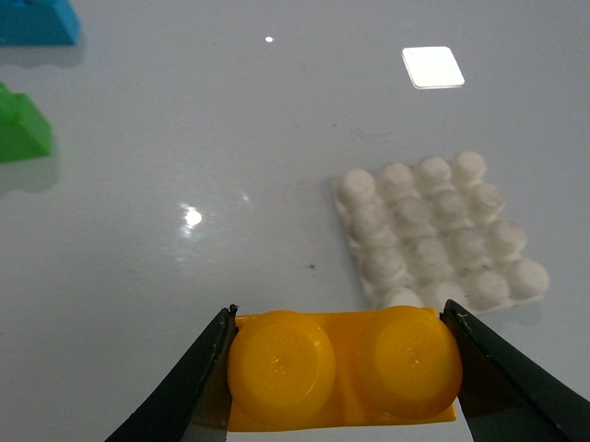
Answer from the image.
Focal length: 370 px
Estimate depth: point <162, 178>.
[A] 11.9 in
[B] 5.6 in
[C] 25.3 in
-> A
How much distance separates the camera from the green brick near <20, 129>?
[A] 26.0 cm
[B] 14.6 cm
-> A
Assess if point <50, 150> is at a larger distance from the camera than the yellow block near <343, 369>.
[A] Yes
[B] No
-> A
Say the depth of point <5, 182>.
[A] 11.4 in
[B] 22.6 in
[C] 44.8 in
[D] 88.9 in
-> A
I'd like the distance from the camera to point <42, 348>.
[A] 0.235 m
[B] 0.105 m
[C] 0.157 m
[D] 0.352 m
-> A
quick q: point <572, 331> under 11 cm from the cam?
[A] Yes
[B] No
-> B
